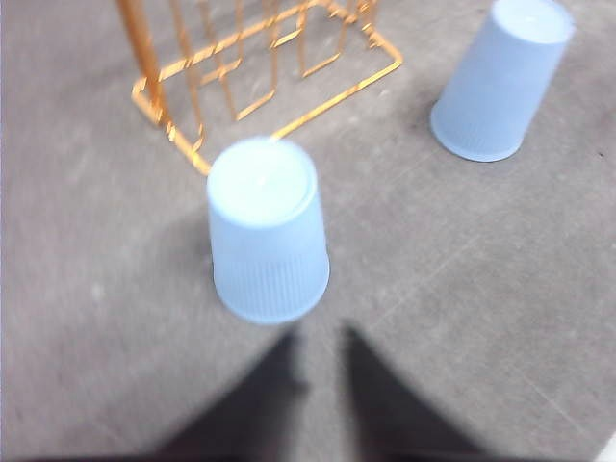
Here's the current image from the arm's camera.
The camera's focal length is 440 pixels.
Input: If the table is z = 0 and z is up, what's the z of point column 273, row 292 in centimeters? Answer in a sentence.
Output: Point column 273, row 292 is 4.1 centimetres above the table.
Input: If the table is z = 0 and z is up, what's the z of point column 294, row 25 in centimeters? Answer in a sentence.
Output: Measured up from the table, point column 294, row 25 is at 0.0 centimetres.
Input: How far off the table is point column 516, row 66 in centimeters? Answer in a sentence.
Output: Measured up from the table, point column 516, row 66 is at 9.0 centimetres.
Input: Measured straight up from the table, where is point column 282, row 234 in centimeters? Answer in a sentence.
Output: Point column 282, row 234 is 9.8 centimetres above the table.
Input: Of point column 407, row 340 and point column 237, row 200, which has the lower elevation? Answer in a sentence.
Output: Of point column 407, row 340 and point column 237, row 200, point column 407, row 340 is lower.
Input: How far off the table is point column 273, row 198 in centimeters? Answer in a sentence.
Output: Relative to the table, the height of point column 273, row 198 is 10.9 centimetres.
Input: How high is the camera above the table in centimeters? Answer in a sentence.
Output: The camera is 29.7 centimetres above the table.
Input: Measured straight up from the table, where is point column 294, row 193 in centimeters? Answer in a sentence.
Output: Relative to the table, the height of point column 294, row 193 is 11.0 centimetres.
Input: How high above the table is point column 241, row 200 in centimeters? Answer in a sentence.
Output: Point column 241, row 200 is 10.9 centimetres above the table.
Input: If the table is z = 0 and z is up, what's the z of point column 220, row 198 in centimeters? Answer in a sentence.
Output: Relative to the table, the height of point column 220, row 198 is 10.9 centimetres.
